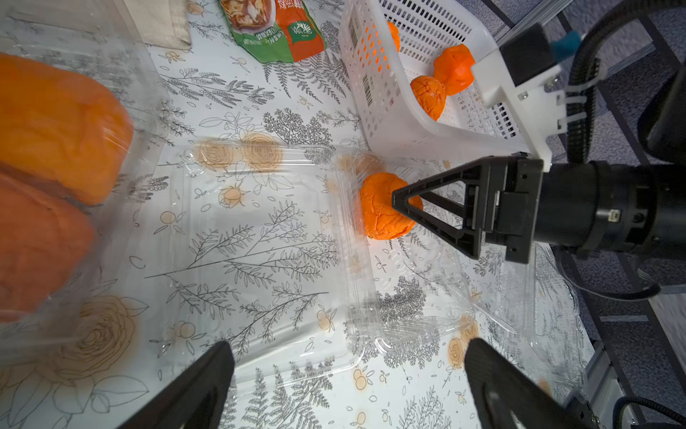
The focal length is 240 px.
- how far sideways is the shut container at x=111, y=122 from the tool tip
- 4.8 inches left.
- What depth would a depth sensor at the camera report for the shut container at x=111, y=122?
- 4.9 inches.
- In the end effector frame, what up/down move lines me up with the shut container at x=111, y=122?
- 2.8 inches up.
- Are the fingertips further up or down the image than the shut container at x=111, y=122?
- Down.
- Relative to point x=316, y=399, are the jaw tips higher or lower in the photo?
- Higher.
